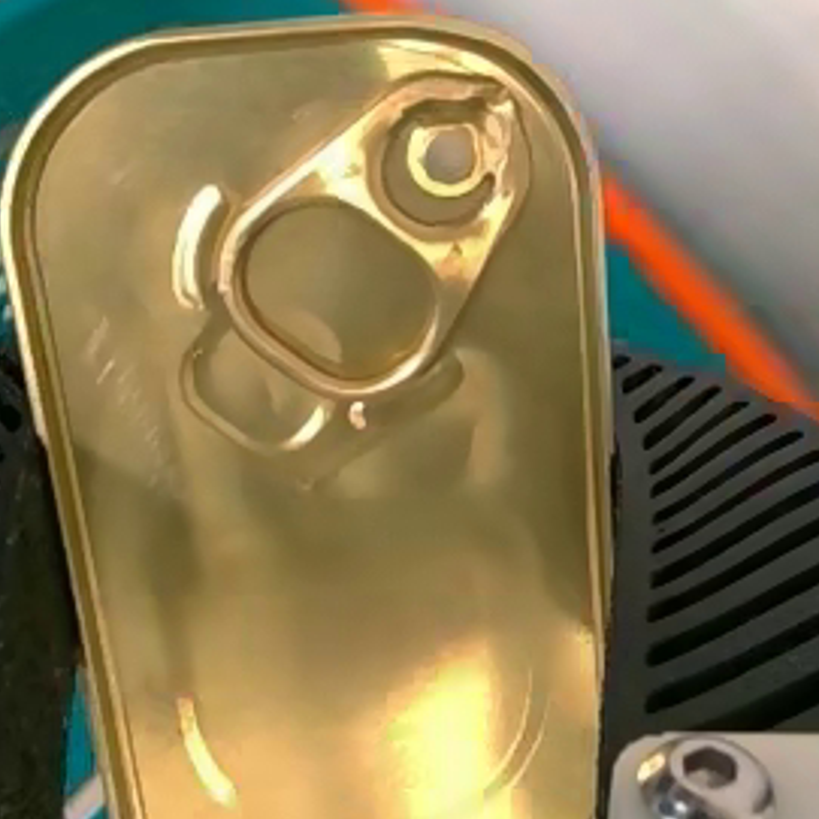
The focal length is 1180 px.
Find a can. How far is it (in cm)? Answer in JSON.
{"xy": [303, 246], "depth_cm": 10.9}
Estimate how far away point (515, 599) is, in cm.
11.5
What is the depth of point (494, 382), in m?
0.112
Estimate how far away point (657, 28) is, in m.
0.475
